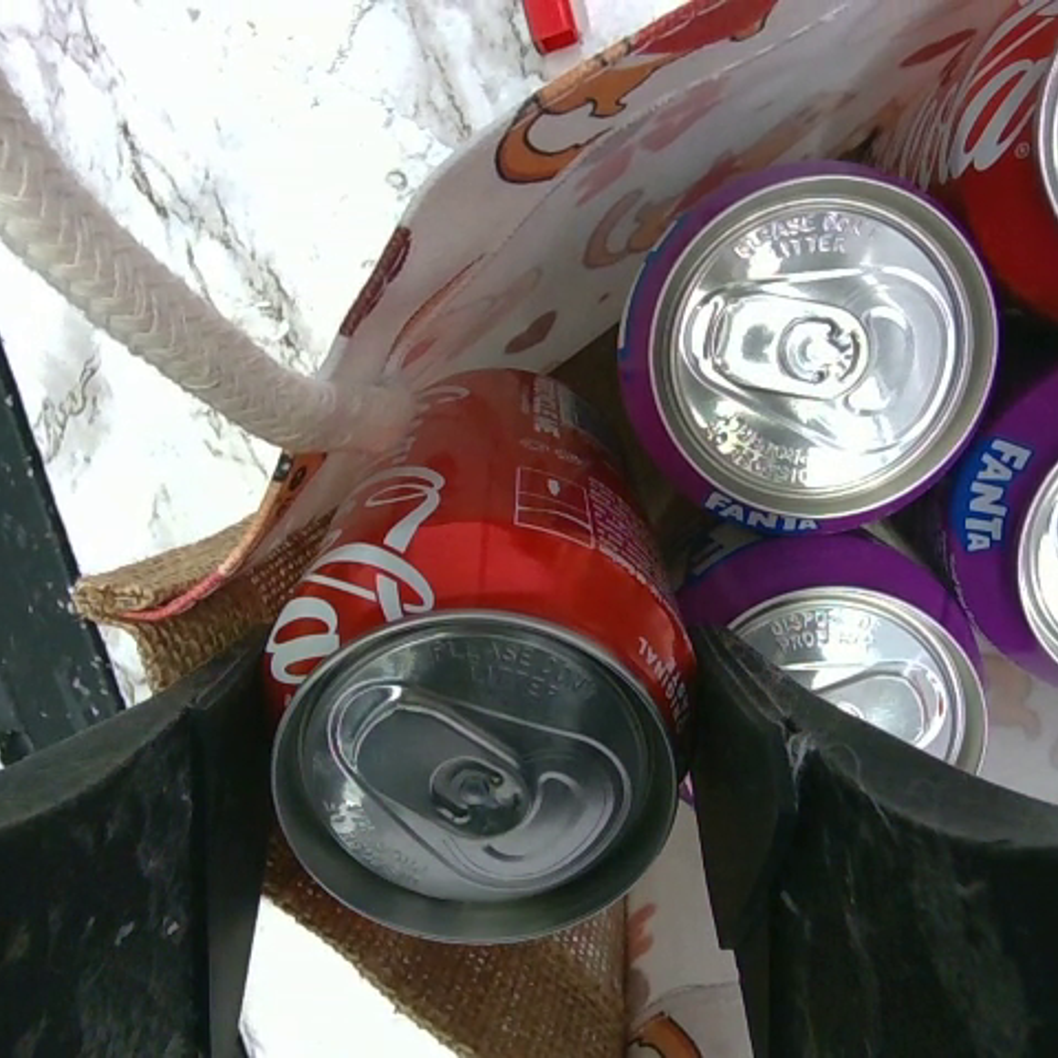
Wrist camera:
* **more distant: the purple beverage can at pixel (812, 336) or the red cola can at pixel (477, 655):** purple beverage can
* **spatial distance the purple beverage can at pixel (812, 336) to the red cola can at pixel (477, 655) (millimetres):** 77
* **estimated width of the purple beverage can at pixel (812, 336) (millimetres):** 59
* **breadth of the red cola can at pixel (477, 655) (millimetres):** 58
